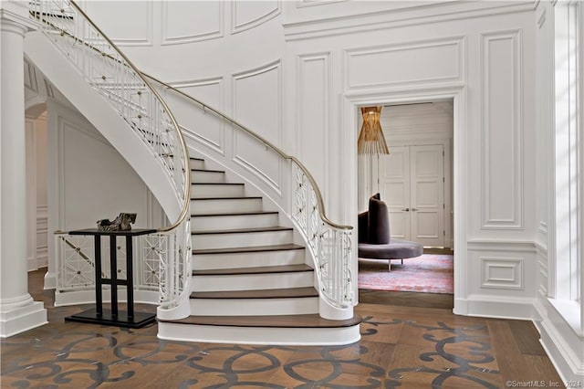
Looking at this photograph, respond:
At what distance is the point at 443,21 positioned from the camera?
15.4 ft

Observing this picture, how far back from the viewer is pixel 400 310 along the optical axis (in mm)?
4820

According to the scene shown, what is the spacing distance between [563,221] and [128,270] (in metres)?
3.85

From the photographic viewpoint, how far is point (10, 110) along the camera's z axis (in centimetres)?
414

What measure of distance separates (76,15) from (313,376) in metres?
5.94

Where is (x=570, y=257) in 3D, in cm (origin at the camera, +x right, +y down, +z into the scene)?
(215, 49, 349)

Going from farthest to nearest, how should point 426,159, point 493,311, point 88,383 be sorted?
point 426,159
point 493,311
point 88,383

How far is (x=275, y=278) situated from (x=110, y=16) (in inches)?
194

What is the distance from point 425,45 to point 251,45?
231 cm

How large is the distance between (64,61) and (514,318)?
5492 millimetres

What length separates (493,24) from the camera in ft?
15.0

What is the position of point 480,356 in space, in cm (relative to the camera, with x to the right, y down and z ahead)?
(144, 124, 345)

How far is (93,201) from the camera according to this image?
19.0 feet

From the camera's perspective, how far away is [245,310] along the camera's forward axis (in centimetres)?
407

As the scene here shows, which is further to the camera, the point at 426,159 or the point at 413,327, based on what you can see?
the point at 426,159

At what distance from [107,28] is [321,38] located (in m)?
3.59

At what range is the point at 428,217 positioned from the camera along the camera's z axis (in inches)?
398

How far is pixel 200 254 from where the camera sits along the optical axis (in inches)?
175

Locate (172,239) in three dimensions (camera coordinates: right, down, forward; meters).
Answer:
(-1.03, 0.39, 3.88)

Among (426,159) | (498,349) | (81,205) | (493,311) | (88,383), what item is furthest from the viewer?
(426,159)

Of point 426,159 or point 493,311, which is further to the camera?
point 426,159

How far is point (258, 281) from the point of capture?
170 inches
